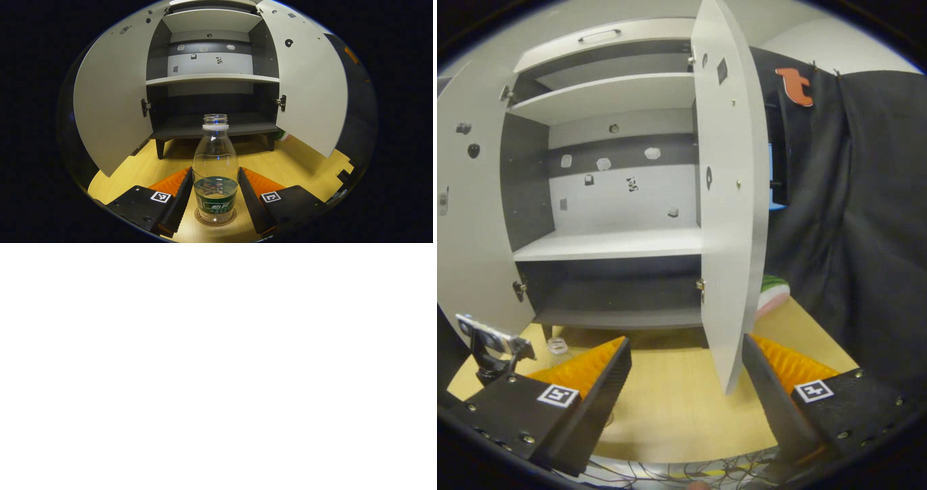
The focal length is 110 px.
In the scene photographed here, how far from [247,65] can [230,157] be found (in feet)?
2.063

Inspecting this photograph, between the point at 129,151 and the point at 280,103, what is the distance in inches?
18.83

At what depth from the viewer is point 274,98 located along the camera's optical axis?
366 mm

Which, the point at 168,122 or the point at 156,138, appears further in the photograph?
the point at 168,122

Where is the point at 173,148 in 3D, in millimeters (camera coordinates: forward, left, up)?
(454, 191, -131)

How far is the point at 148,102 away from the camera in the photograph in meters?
0.298

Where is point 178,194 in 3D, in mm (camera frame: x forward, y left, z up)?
(73, 33, -72)

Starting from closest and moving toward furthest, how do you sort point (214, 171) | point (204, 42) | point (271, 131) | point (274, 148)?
1. point (214, 171)
2. point (271, 131)
3. point (274, 148)
4. point (204, 42)

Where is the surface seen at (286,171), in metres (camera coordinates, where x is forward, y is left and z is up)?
(0.276, -0.241, -0.188)

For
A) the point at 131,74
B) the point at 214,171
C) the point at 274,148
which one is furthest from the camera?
the point at 274,148

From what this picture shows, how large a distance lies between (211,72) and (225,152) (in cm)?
55.1

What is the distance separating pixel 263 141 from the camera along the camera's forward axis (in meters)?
0.480

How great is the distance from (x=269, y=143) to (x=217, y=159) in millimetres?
367

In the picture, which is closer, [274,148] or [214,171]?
[214,171]

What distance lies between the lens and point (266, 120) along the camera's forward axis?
42.0cm

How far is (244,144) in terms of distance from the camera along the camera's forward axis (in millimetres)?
473

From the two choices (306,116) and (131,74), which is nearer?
(131,74)

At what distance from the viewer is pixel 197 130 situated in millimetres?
371

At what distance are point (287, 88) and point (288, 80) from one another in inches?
1.25

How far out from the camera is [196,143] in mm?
495

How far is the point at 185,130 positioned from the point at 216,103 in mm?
272

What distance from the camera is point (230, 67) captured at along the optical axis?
1.744ft

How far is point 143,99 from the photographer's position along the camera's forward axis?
0.259 metres
